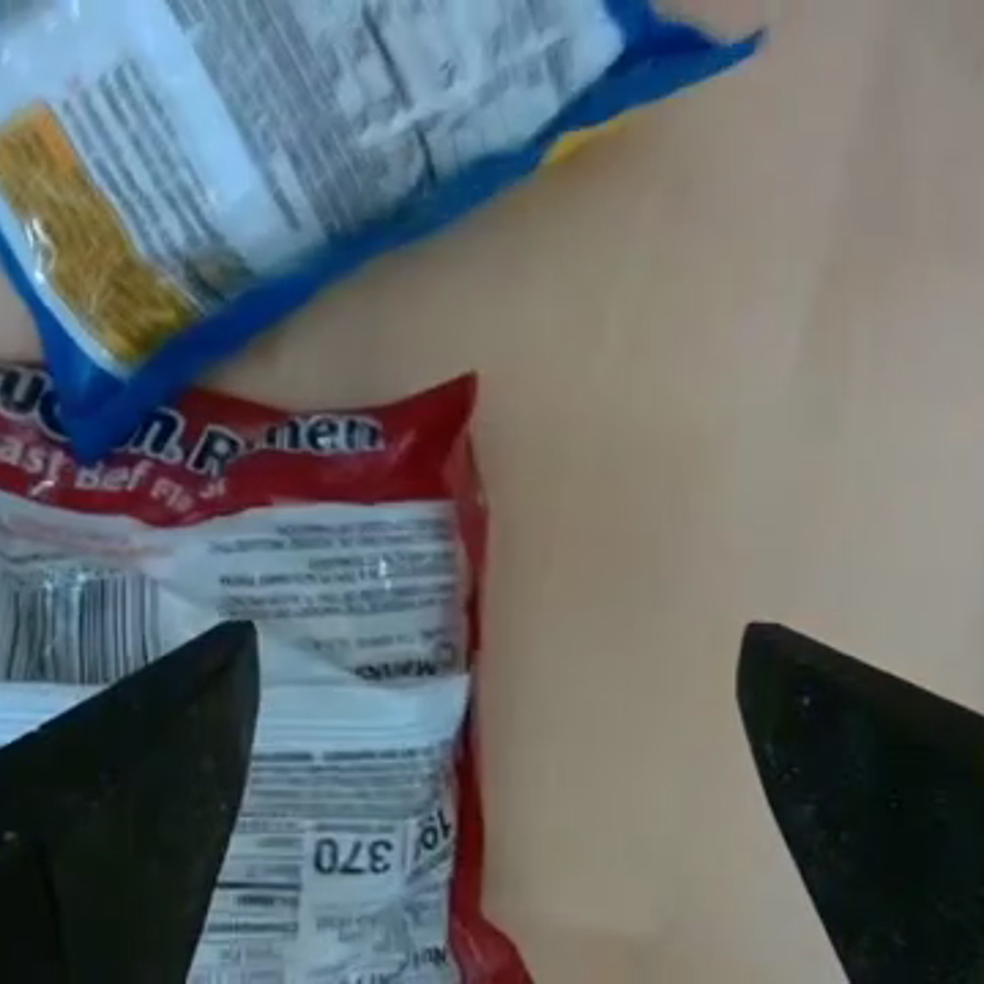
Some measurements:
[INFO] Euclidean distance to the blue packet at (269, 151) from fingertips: 7.3 centimeters.
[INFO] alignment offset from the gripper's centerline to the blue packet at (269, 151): 2.9 centimeters left; 5.9 centimeters up.
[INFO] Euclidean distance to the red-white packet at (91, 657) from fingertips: 7.6 centimeters.
